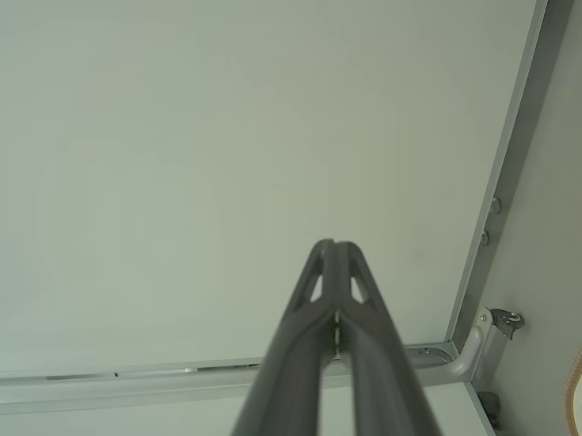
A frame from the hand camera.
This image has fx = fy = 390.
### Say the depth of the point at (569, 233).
approx. 62.4 centimeters

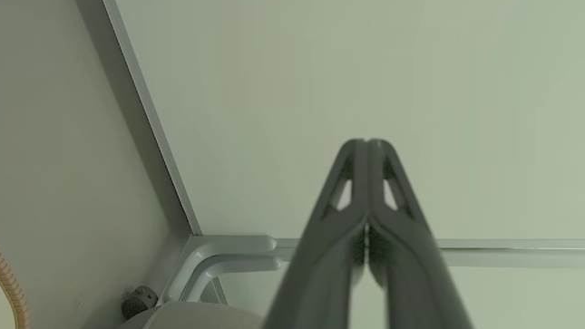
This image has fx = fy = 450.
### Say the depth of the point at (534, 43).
approx. 59.0 centimeters

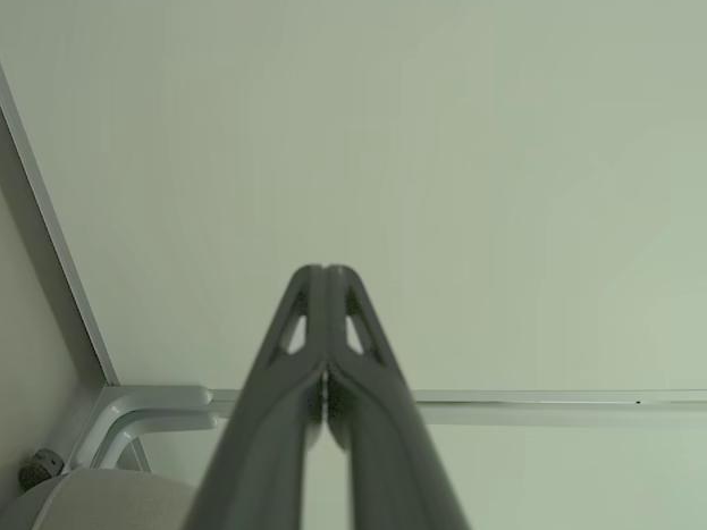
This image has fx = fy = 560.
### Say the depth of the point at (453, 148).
approx. 66.9 centimeters

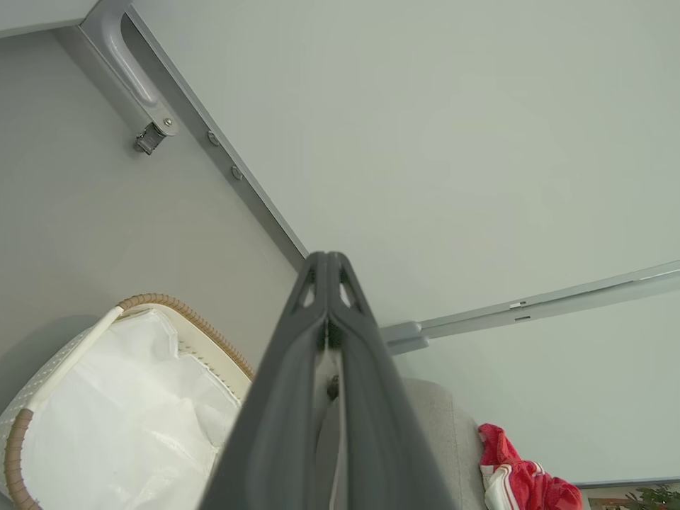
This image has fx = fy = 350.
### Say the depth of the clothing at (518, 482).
approx. 57.9 centimeters

